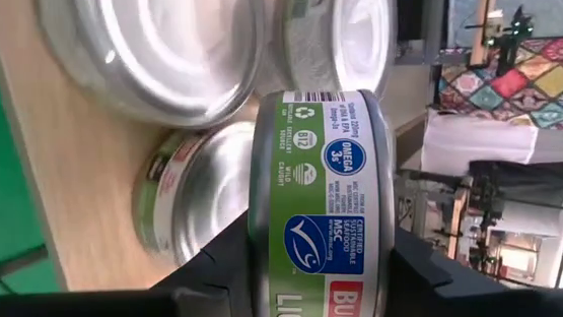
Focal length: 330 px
Measured from the camera, the farther of the spot at x=69, y=177 and the spot at x=452, y=73 is the spot at x=452, y=73.
The estimated depth of the spot at x=159, y=69 from the camera is 134 mm.
The camera sees the spot at x=408, y=23 at a depth of 2361 mm.
The z-distance from the camera to the spot at x=182, y=73 is 143 mm.
As the crow flies, the spot at x=408, y=23 to the spot at x=452, y=73 is 1907 mm.
Between the spot at x=285, y=276 and the spot at x=484, y=224, the nearer to the camera turns out to be the spot at x=285, y=276.
The segment joining the spot at x=159, y=69 and the spot at x=484, y=224 has a length of 3544 mm.
